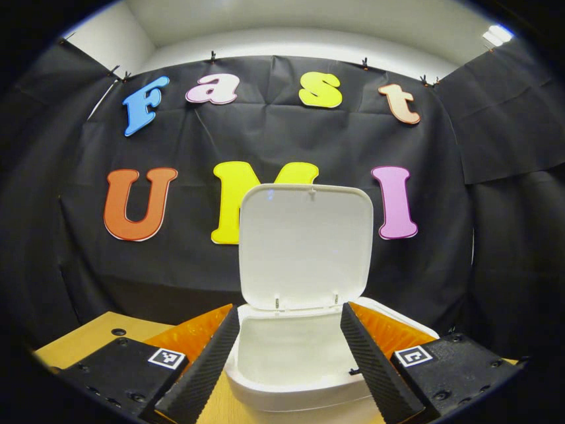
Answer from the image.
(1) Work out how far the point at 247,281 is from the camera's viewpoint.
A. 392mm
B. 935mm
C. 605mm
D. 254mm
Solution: D.
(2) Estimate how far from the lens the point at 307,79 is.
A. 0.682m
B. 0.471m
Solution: A.
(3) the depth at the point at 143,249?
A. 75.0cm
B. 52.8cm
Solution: B.
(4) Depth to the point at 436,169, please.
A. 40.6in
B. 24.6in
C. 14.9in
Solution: B.
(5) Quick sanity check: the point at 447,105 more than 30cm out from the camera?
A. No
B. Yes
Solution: B.
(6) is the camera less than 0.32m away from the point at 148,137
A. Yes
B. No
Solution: B.
